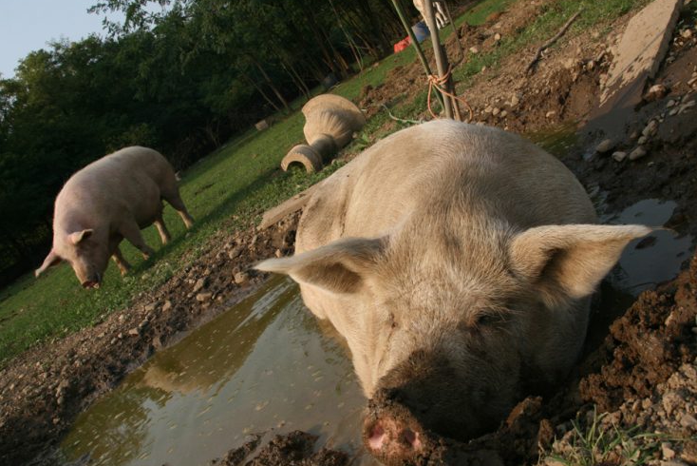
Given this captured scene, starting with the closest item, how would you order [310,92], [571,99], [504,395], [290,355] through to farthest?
[504,395], [290,355], [571,99], [310,92]

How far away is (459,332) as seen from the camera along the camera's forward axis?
7.74 feet

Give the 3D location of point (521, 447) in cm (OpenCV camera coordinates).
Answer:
(61, 76, 206)

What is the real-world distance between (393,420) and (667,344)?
100 cm

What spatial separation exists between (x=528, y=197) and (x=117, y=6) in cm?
3677

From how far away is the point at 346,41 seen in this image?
3970 cm

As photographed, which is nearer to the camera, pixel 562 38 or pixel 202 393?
pixel 202 393

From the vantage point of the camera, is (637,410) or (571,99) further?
(571,99)

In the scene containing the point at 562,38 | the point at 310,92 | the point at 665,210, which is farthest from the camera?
the point at 310,92

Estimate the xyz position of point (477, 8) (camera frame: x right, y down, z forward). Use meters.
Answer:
(5.09, -8.88, 23.27)

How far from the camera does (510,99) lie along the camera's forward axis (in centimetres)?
782

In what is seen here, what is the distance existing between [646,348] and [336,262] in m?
1.26

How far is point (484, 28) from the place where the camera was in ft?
48.4

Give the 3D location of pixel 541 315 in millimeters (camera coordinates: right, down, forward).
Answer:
(861, 366, 2603)

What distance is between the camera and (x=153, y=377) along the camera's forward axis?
5872mm

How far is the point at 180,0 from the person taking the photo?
3261 cm

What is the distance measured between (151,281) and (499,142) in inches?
258

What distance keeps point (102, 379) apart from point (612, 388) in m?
5.57

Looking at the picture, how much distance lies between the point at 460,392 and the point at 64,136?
3970cm

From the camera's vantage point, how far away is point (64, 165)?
1385 inches

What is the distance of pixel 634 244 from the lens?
3.65 metres

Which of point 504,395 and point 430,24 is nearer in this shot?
point 504,395

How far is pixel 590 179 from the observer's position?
4.78 metres
